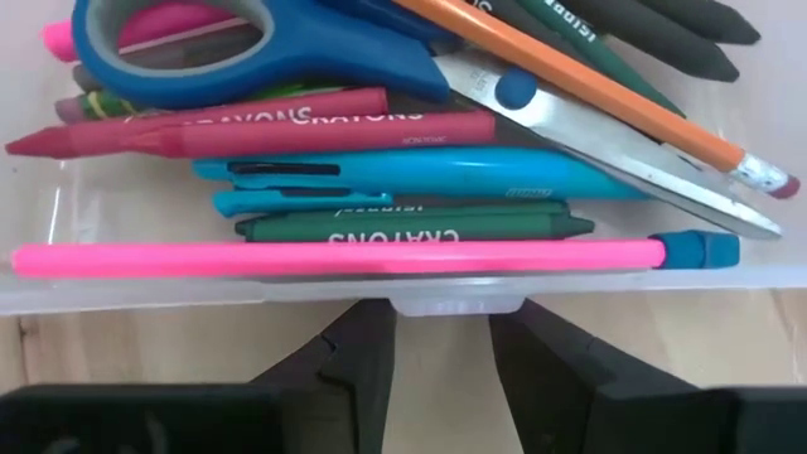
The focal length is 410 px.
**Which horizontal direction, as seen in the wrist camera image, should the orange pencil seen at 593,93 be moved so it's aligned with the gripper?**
left

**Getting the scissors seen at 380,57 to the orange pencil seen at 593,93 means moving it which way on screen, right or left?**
right

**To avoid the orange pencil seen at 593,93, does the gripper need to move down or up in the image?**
down

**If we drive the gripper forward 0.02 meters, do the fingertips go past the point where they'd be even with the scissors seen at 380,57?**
yep

